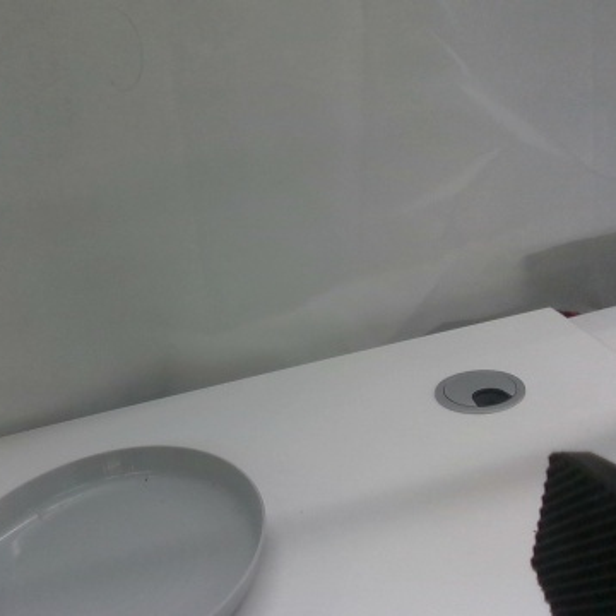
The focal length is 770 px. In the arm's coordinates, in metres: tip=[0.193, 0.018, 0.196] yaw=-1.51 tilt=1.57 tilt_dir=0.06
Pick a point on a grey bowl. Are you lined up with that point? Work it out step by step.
Grey bowl: at (101, 531)
Where the gripper would land if it went straight down: below the picture
Error right in the picture ~ -0.095 m
Error up in the picture ~ 0.285 m
Picture right, in the arm's axes = (cos(yaw), sin(yaw)) = (cos(-1.51), sin(-1.51)) = (0.061, -0.998)
Picture up, in the arm's axes = (-sin(yaw), cos(yaw)) = (0.998, 0.061)
Move = error right * picture right + error up * picture up = -0.095 * (0.061, -0.998) + 0.285 * (0.998, 0.061) = (0.279, 0.112) m
Target = tip + move = (0.193, 0.018) + (0.279, 0.112) = (0.472, 0.130) m
Length of the move = sqrt(0.279**2 + 0.112**2) = 0.301 m
Lined up (within 0.02 m)? 0.301 >= 0.02, so no
